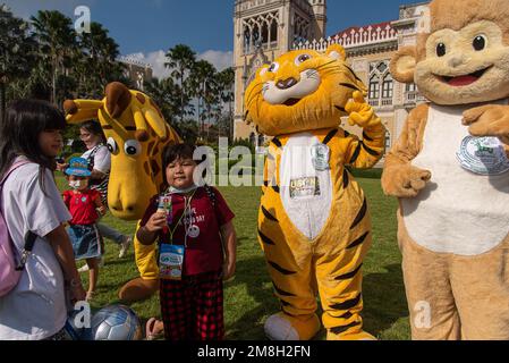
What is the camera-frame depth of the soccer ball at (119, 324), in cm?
206.8
